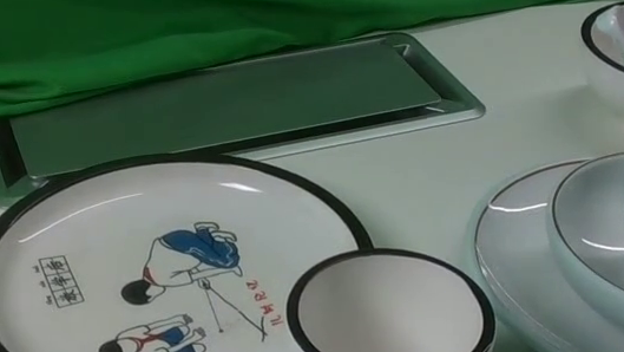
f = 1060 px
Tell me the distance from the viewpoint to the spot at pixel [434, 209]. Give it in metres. 0.570m.
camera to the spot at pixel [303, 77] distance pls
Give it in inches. 26.7in.
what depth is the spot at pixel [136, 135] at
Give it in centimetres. 61.5cm.
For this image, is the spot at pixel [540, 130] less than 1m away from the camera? Yes.
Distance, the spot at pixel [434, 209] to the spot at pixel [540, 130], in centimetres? 11.0cm.
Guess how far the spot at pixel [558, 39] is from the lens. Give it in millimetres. 741mm.
